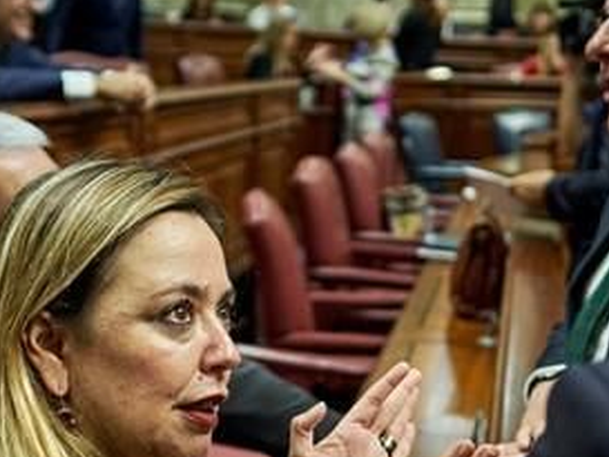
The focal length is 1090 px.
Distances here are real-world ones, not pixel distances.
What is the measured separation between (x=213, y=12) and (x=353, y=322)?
6.86 metres

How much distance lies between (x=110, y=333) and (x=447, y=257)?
264cm

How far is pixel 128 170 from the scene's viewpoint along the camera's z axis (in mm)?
1140

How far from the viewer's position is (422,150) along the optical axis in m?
6.93

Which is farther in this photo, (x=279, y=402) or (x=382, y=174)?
(x=382, y=174)

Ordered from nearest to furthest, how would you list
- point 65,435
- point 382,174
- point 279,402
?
1. point 65,435
2. point 279,402
3. point 382,174

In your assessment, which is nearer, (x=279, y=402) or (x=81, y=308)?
(x=81, y=308)

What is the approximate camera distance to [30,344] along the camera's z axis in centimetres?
107

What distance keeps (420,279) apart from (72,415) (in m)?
2.31

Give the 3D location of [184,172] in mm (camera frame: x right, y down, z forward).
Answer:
(-133, -60, 1206)

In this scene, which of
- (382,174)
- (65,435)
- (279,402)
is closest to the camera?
(65,435)

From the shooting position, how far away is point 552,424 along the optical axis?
0.56 meters

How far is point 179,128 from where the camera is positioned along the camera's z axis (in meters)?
4.56

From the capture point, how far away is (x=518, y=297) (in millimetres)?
2783

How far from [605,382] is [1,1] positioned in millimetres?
3251

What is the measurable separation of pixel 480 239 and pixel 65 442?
6.47 feet

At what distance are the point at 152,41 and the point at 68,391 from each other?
305 inches

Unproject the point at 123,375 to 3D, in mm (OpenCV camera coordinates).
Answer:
(-183, 149, 1086)

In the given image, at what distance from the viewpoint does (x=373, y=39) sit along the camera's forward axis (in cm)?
805

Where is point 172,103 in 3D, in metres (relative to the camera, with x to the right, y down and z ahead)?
(-0.53, -0.49, 4.38)

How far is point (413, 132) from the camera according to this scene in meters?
6.88

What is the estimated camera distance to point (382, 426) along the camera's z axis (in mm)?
1196
